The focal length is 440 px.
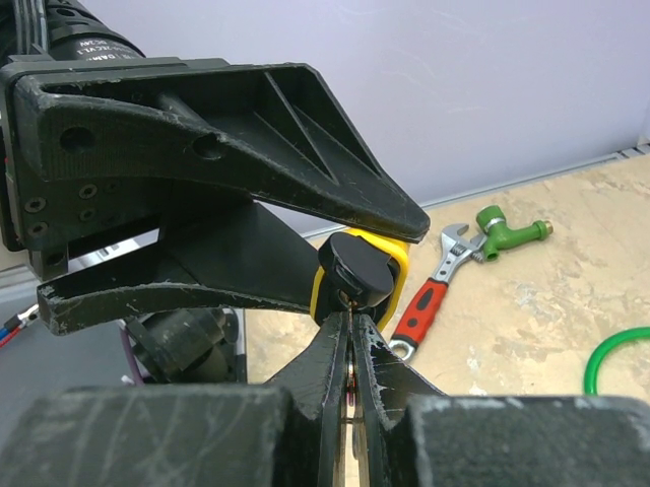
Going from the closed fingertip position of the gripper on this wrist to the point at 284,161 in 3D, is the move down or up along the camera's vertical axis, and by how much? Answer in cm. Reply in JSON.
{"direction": "up", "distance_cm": 5.5}

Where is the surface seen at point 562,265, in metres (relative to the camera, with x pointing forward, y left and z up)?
(0.559, -0.313, -0.029)

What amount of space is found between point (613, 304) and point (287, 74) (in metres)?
0.51

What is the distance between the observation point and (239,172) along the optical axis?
0.447 ft

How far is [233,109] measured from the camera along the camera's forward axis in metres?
0.15

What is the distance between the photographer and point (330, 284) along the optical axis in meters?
0.16

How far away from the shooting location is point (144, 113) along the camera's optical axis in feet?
0.38

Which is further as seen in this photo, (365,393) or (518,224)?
(518,224)

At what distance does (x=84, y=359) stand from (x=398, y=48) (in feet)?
1.96

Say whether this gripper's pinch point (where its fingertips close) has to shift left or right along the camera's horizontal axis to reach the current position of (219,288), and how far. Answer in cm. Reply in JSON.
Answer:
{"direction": "left", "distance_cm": 4.9}

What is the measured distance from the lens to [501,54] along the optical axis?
0.64 m

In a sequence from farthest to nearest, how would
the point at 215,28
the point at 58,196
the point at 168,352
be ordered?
the point at 215,28, the point at 168,352, the point at 58,196

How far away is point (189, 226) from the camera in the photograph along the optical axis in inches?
7.40

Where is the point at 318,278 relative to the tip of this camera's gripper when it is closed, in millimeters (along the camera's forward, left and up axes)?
(15, 11, 15)

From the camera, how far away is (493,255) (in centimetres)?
59.1

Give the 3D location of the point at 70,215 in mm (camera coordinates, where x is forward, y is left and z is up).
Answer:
(144, 80, 9)

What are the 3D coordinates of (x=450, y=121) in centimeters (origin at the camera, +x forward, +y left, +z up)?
(69.0, -20.0, 19.4)

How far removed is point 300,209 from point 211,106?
44 millimetres

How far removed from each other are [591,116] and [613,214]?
0.21 meters

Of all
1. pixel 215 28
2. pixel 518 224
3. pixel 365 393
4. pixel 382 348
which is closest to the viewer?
pixel 365 393

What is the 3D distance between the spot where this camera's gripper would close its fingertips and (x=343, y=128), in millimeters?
74

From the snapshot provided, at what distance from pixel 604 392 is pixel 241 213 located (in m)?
0.42

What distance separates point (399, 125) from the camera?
0.68 metres

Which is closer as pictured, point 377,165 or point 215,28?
point 377,165

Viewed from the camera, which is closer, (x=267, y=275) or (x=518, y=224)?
(x=267, y=275)

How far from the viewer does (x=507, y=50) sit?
2.079 feet
